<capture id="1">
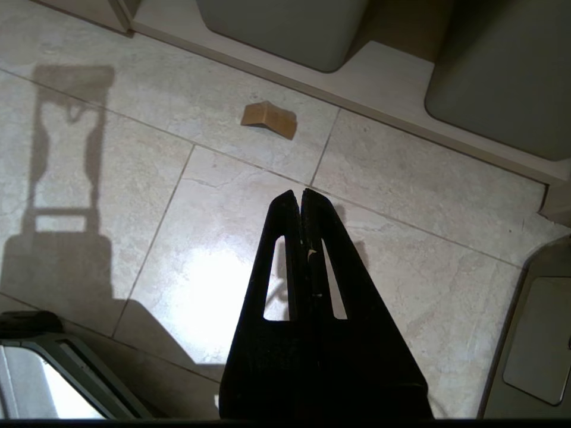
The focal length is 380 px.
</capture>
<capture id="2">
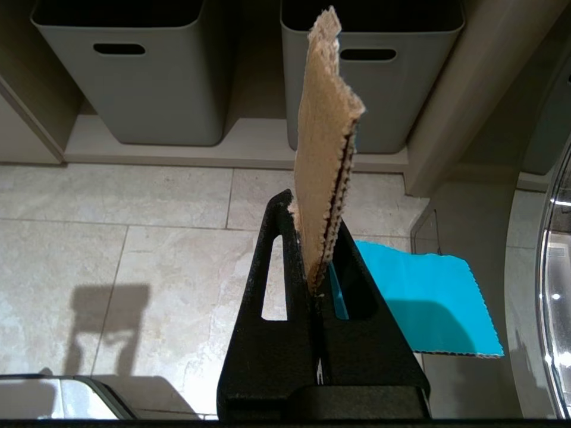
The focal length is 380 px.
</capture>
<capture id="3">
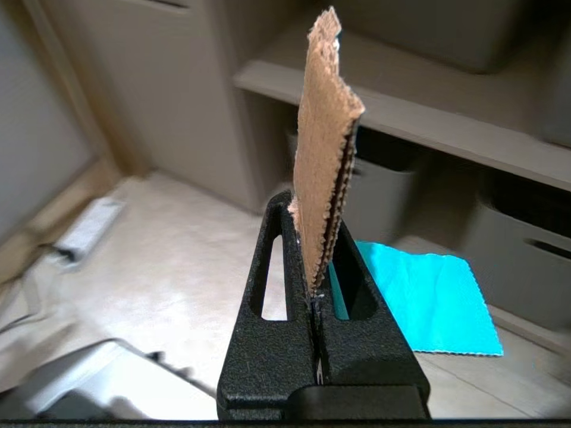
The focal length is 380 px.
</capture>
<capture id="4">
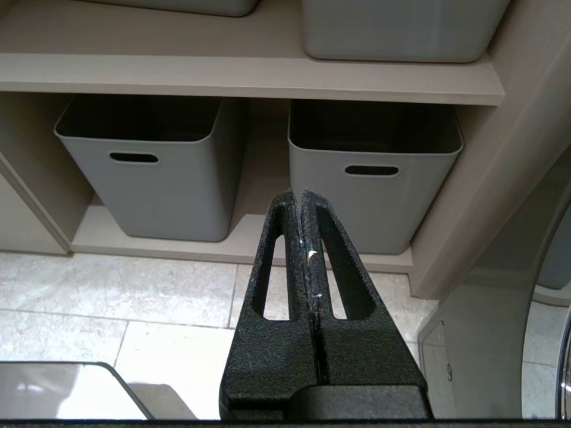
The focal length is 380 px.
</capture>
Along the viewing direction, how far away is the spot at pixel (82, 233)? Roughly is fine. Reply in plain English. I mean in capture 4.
Looks like 82 centimeters.

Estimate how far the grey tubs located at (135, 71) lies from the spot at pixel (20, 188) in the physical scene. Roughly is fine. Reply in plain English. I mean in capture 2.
Estimated: 42 centimeters.

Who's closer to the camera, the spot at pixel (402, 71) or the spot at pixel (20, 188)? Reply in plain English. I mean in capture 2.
That would be the spot at pixel (402, 71).

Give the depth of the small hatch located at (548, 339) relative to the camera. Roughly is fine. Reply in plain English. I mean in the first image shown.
Roughly 51 centimeters.

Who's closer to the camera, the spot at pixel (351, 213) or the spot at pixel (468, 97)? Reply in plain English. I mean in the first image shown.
The spot at pixel (468, 97) is closer.

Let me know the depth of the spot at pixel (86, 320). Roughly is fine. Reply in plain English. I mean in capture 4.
Depth: 74 centimeters.

